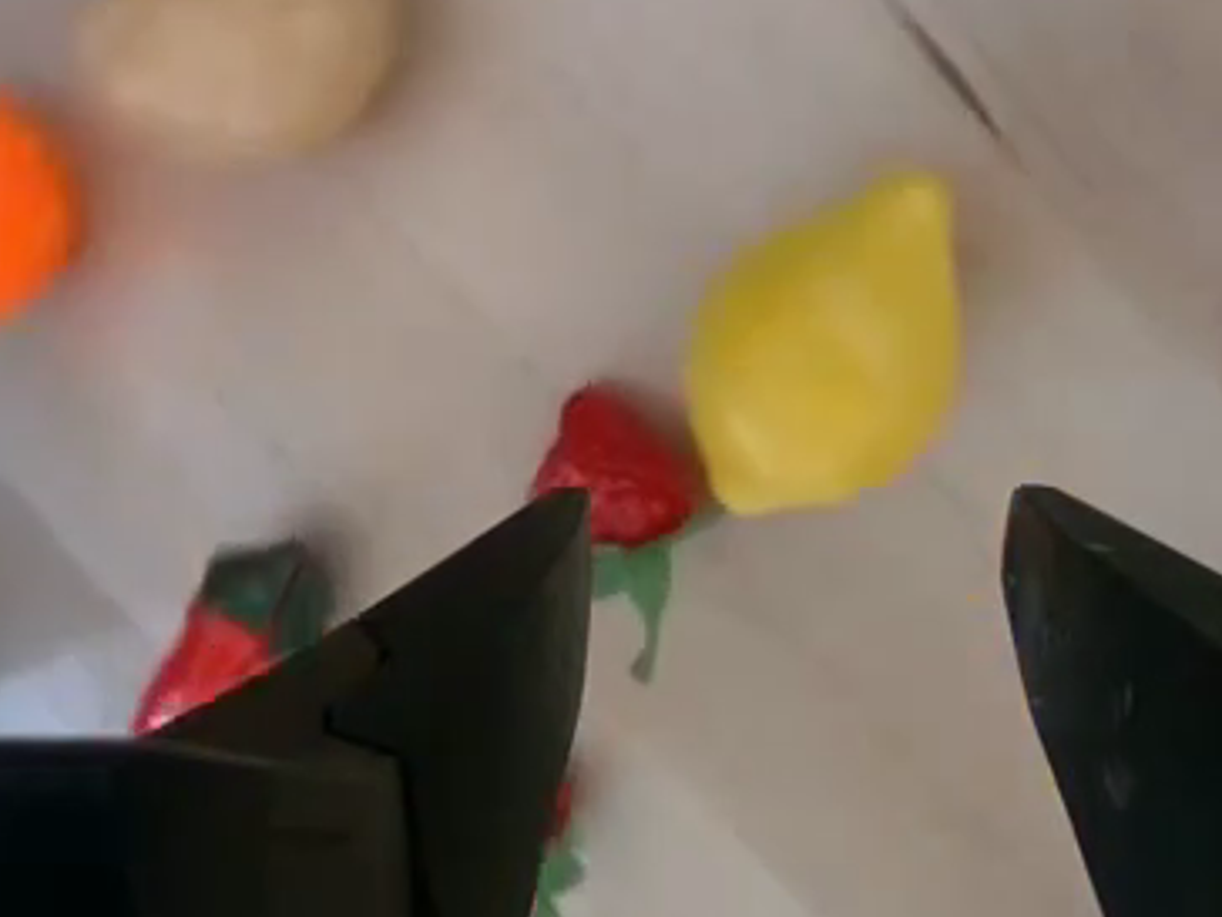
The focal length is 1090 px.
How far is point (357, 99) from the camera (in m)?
0.196
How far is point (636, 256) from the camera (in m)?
0.207
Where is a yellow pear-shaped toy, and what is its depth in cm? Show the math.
Location: (820, 367)
Endpoints: (811, 221), (836, 502)
Span in pixels = √((836 - 811)² + (502 - 221)²) = 282 px
Actual span ≈ 4.4 cm
Distance = focal length · actual span / span in pixels = 1090 · 4.4 / 282 = 17.0 cm
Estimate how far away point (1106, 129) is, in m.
0.177
